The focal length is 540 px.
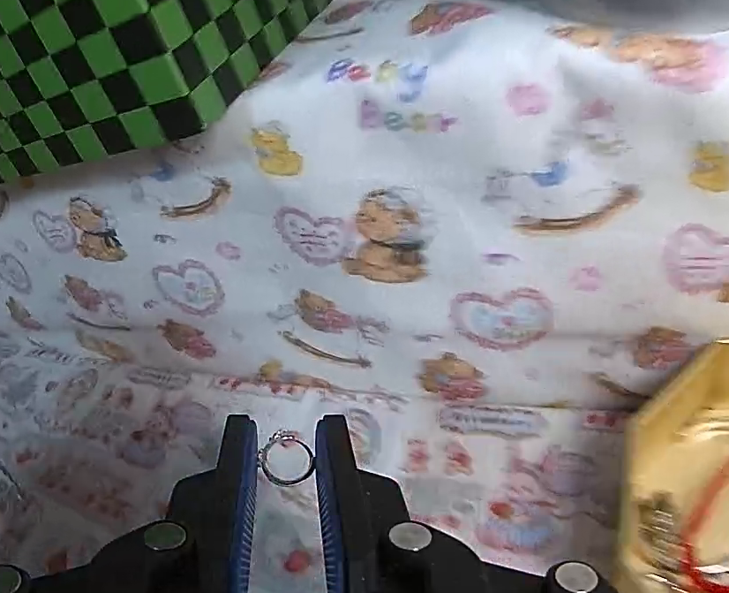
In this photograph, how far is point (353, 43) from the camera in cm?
15.9

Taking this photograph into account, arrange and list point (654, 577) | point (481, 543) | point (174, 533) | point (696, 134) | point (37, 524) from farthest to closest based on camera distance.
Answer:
point (37, 524), point (481, 543), point (654, 577), point (696, 134), point (174, 533)

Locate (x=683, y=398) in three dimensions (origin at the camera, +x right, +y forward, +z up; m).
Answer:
(0.113, 0.164, -0.035)

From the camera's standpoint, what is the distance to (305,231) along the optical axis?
7.20 inches

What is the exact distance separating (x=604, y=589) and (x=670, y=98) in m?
0.111

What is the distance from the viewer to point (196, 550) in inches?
2.93

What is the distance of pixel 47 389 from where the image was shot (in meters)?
0.293

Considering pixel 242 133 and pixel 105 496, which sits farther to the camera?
pixel 105 496

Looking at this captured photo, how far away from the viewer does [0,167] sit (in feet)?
0.562

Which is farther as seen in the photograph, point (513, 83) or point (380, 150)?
point (380, 150)

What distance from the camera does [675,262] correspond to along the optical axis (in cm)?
15.0

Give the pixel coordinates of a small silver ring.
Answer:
(286, 462)

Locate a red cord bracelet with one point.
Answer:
[727, 531]

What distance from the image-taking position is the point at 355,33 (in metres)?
0.169

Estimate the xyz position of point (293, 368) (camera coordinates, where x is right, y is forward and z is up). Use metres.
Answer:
(-0.032, 0.247, -0.033)

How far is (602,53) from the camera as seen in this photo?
11.7 centimetres

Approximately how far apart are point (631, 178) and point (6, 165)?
214 millimetres

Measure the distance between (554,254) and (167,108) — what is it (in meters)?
0.123

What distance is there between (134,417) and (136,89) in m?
0.180
